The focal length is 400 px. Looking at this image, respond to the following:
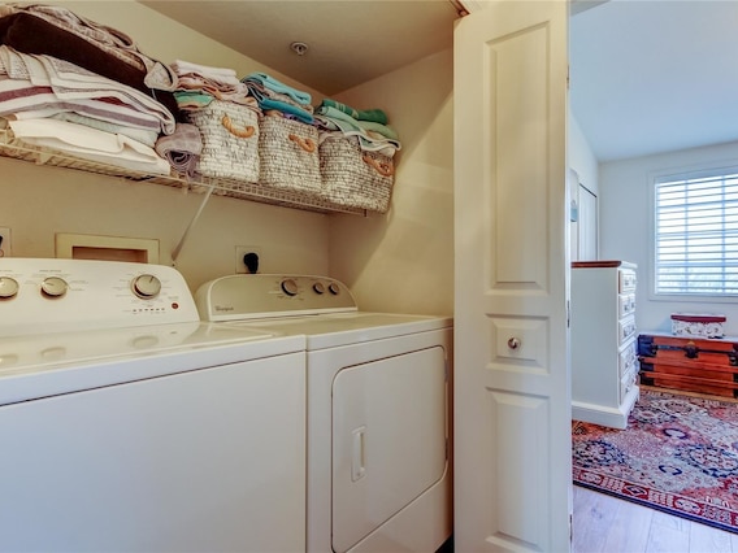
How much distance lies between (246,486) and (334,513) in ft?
1.00

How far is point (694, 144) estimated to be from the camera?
4102 millimetres

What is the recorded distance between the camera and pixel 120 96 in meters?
0.99

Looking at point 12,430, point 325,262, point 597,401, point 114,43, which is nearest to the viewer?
point 12,430

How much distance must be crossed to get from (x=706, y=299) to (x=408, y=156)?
4.17 m

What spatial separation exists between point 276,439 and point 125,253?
916mm

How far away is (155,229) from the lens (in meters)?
1.42

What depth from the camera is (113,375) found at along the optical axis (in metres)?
0.65

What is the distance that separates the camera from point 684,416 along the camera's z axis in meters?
2.98

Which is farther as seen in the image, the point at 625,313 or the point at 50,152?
the point at 625,313

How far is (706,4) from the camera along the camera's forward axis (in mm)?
2010

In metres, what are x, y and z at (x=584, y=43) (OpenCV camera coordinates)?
(1.30, -1.41, 2.39)

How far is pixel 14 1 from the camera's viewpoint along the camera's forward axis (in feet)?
3.64

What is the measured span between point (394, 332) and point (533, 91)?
34.9 inches

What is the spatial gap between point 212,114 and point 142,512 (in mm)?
1024

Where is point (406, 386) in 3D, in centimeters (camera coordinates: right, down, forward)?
(12, 34, 124)

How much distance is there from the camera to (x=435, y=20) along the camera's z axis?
4.81 feet

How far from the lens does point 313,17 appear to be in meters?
1.44

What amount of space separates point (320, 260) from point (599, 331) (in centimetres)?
215

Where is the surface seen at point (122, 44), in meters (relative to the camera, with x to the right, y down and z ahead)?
(-0.66, -0.62, 1.06)

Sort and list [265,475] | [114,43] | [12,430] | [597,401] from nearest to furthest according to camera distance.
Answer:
[12,430], [265,475], [114,43], [597,401]

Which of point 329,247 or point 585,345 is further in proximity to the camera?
point 585,345
